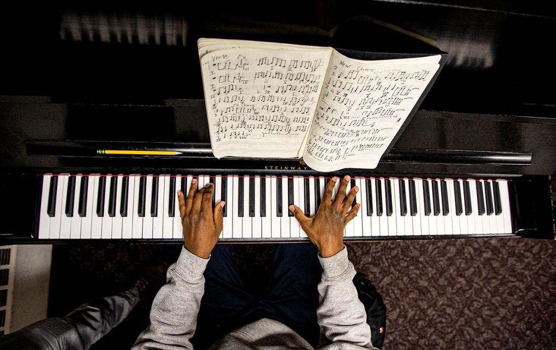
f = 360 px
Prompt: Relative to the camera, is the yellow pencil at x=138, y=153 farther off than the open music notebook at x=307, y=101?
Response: yes

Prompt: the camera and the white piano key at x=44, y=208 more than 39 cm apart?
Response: yes

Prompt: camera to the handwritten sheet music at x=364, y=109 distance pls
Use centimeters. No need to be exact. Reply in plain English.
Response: The estimated depth of the handwritten sheet music at x=364, y=109 from the camera is 67 cm.

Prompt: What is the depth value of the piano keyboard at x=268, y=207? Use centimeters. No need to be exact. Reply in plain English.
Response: The camera is separated from the piano keyboard at x=268, y=207 by 92 cm.

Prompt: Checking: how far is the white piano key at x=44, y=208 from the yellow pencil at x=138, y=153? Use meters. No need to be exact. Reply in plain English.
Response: The straight-line distance between the white piano key at x=44, y=208 and the yellow pencil at x=138, y=153 is 0.28 m.

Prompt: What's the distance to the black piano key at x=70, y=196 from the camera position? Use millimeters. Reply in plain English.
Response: Measured from the camera, the black piano key at x=70, y=196 is 869 mm away.

